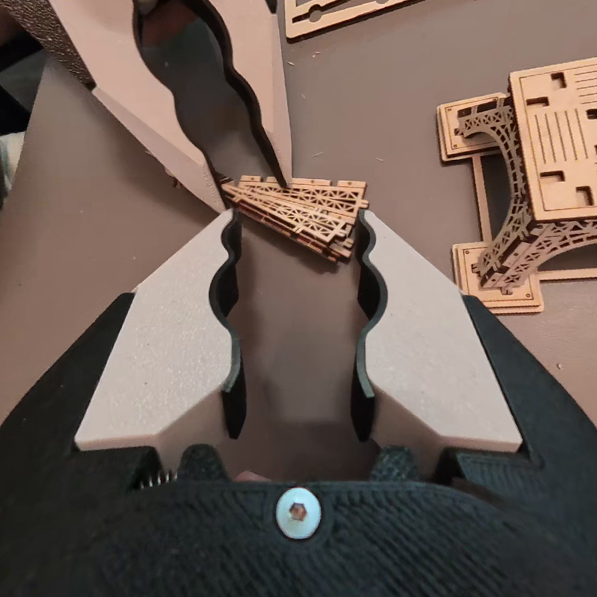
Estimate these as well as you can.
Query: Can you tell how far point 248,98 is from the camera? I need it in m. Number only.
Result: 0.143
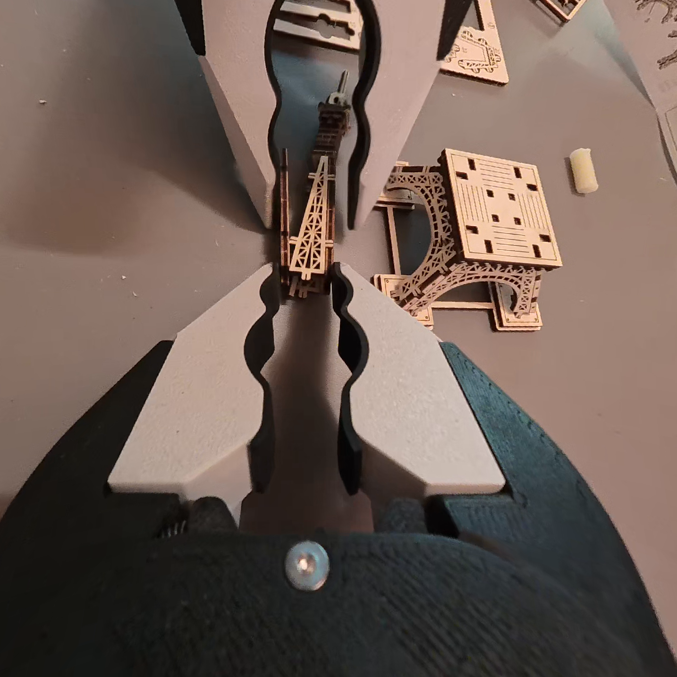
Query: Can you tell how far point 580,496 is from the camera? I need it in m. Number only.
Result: 0.068
